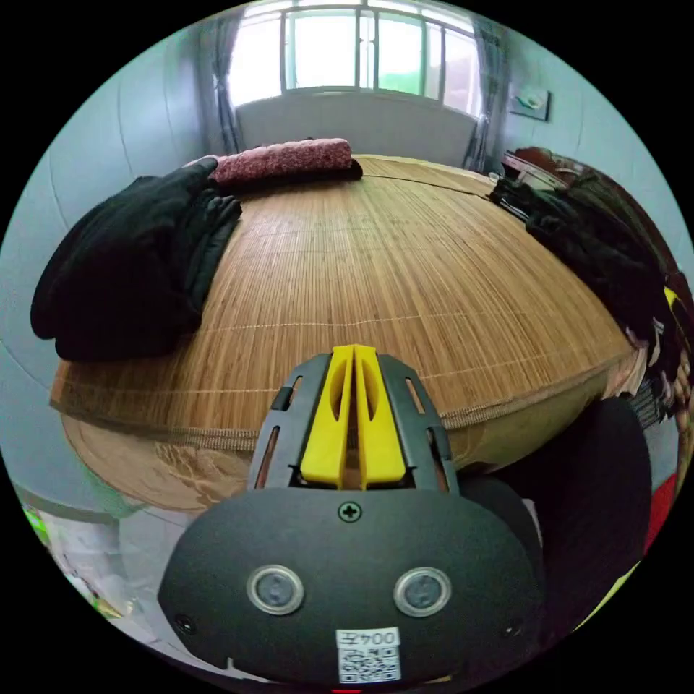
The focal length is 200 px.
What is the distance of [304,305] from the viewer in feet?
0.701

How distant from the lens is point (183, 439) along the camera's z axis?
13.1cm

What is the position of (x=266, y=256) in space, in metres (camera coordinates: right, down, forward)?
(-0.123, -0.145, 0.268)

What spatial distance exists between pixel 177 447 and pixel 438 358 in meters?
0.252

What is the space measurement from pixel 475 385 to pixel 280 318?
0.202 meters

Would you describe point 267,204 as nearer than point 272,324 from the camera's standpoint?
No

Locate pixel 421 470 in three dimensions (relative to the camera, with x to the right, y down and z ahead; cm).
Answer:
(2.5, 4.1, 6.1)

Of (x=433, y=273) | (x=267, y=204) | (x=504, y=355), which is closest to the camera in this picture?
(x=504, y=355)

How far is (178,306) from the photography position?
0.523 feet

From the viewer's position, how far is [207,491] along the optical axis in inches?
5.55

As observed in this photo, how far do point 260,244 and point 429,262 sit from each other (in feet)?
0.880

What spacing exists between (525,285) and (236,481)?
475 mm

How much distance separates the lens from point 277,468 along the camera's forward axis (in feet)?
0.202

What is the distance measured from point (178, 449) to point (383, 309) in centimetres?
24.2

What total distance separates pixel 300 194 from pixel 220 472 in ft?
1.976

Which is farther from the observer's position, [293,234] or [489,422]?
[293,234]

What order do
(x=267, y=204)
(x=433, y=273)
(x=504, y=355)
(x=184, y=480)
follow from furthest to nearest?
(x=267, y=204) → (x=433, y=273) → (x=504, y=355) → (x=184, y=480)

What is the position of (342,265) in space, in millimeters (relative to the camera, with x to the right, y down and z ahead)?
(-10, -116, 255)

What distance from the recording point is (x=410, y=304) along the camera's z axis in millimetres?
219

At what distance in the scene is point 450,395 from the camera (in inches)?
6.39

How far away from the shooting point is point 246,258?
26.8cm

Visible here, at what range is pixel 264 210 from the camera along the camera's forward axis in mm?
379

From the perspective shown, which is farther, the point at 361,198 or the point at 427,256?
the point at 361,198
